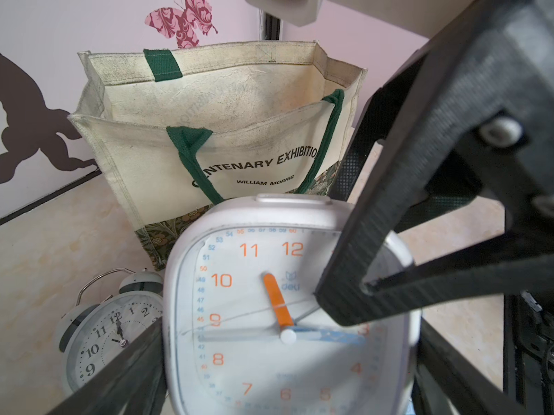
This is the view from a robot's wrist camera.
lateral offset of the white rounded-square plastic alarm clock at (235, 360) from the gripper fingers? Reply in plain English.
1.6 centimetres to the left to line up with the white rounded-square plastic alarm clock at (235, 360).

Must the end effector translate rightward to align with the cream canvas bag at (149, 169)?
no

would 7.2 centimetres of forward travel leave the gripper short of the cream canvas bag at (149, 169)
yes

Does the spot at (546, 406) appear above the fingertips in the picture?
No.

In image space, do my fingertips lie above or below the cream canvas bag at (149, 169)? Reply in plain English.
In the camera image, the fingertips are below the cream canvas bag at (149, 169).

